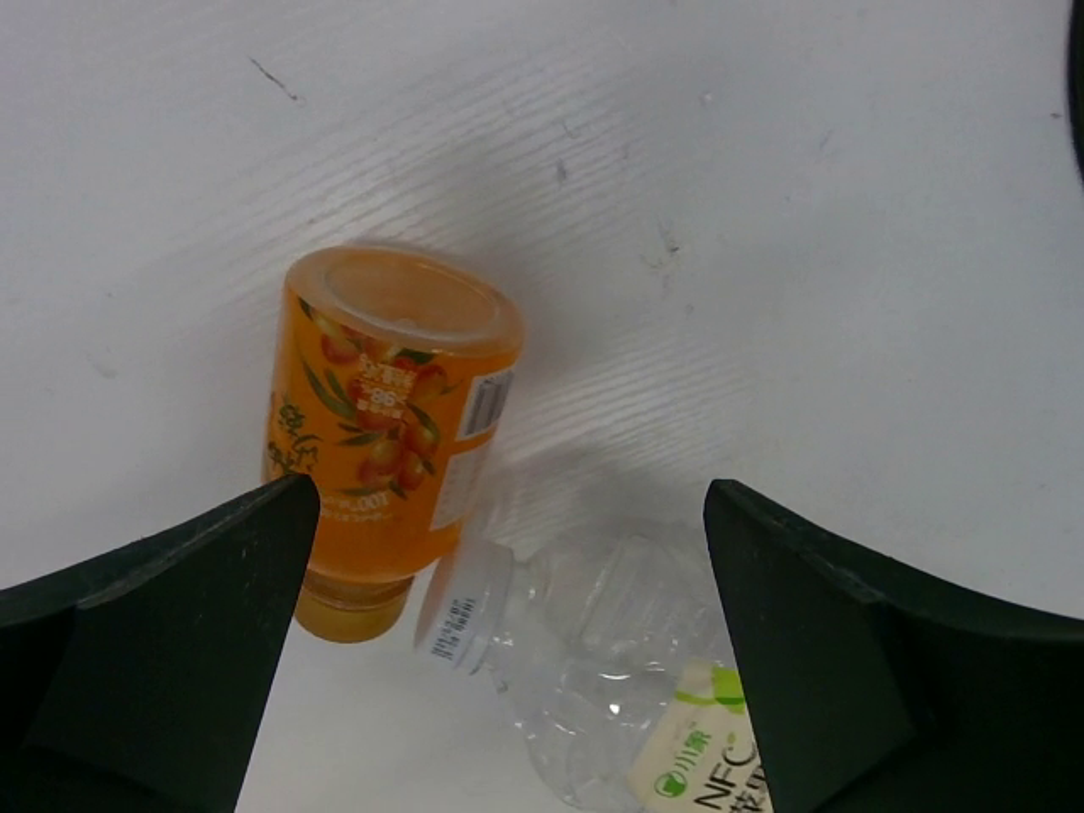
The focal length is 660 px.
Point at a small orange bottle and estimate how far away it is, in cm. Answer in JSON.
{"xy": [400, 346], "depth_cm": 14.8}
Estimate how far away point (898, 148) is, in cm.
21.7
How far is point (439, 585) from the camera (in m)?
0.195
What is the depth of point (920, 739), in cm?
6.8
